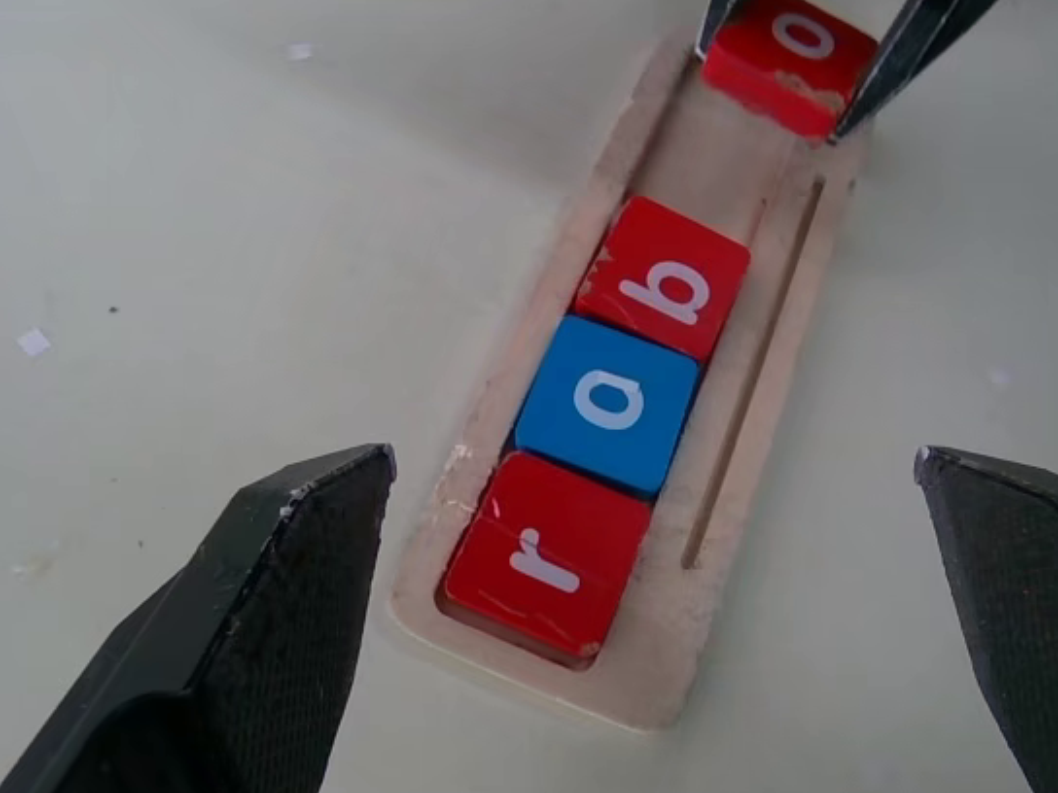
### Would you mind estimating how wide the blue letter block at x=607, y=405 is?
My estimate is 0.030 meters.

